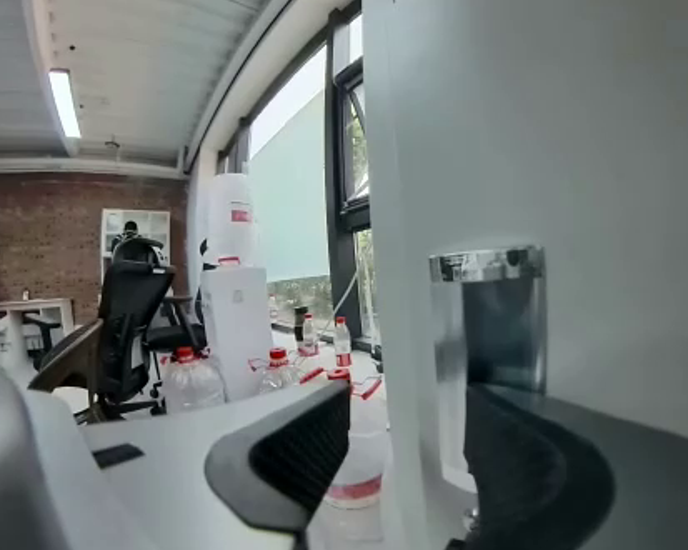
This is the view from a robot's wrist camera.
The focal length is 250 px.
- Give me the range from the camera to the recessed metal handle at (488, 317). Give it in mm. Write NOT_FOUND for anything that's not in the picture.
- 86 millimeters
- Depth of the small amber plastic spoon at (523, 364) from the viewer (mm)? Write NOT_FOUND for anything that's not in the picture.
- NOT_FOUND
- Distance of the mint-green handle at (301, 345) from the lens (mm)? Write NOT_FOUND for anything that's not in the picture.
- NOT_FOUND
- How far off is pixel (542, 462) from whoever took this picture (mm)?
- 42 millimeters
